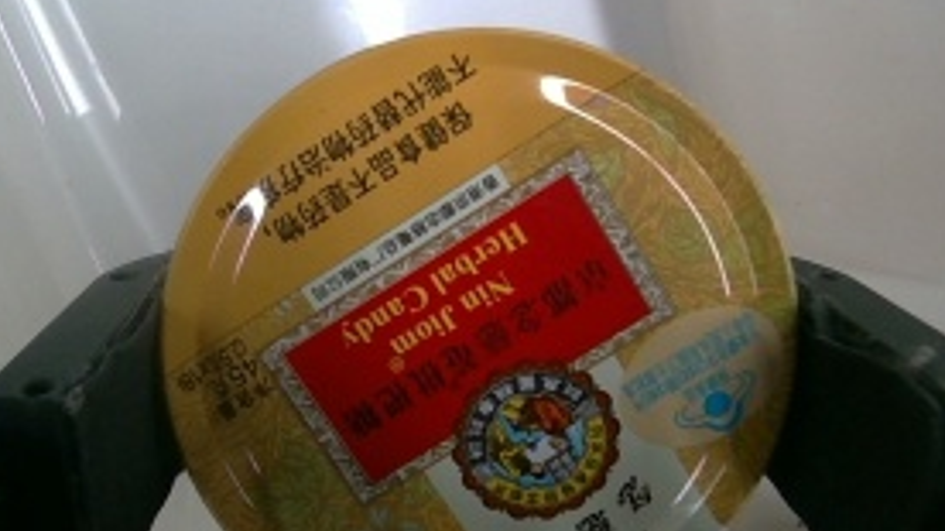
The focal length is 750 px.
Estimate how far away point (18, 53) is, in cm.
15.9
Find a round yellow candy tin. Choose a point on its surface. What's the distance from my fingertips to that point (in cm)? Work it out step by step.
Where the fingertips would meet: pixel (461, 299), depth ~ 11.2 cm
Round yellow candy tin: pixel (481, 303), depth ~ 8.0 cm
Forward = object depth - fingertip depth = 8.0 - 11.2 = -3.2 cm
Right of the fingertips ~ 0.0 cm
Down from the fingertips ~ -0.1 cm
Distance = sqrt(forward**2 + right**2 + down**2) = sqrt((-3.2)**2 + 0.0**2 + (-0.1)**2) = 3.2 cm
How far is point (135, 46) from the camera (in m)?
0.164
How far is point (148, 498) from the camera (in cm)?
8.1
